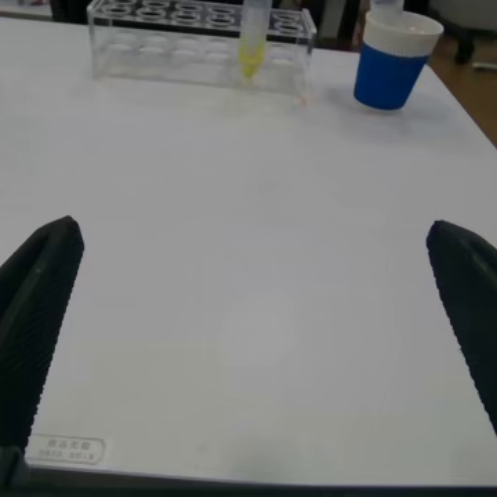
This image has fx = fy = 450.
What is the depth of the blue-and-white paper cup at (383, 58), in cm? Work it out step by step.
Actual span ≈ 6.4 cm
Edges: (361, 55), (424, 65)
Span in the image = √((424 - 361)² + (65 - 55)²) = 64 px
Depth = focal length · actual span / span in the image = 450 · 6.4 / 64 = 45.0 cm
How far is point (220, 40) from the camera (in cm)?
58.6
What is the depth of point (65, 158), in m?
0.385
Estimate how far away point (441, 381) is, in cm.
25.4
